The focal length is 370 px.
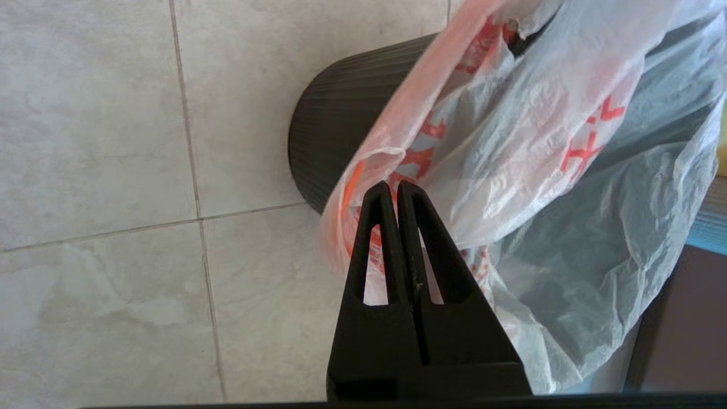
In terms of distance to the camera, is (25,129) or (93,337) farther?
(93,337)

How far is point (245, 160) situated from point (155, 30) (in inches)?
5.14

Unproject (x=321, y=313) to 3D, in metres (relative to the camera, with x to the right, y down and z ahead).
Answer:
(-0.053, 0.132, 0.464)

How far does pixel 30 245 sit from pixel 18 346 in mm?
91

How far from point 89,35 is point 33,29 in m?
0.033

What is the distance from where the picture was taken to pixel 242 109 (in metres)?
0.356

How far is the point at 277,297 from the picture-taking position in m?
0.425

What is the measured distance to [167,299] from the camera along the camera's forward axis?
0.364m

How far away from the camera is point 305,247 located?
0.427 m

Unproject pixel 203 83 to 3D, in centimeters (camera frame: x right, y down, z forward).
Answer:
(-14.5, -11.3, 33.4)

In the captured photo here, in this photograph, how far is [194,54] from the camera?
0.325 metres

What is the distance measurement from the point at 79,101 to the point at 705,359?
4.307 ft

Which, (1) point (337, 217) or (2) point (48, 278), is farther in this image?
(2) point (48, 278)

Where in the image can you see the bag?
(539, 142)

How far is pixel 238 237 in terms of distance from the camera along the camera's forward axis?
1.263 feet

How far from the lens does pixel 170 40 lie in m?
0.313

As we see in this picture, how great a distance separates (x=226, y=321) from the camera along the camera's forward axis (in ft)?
1.317

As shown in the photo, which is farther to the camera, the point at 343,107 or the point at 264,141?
the point at 264,141
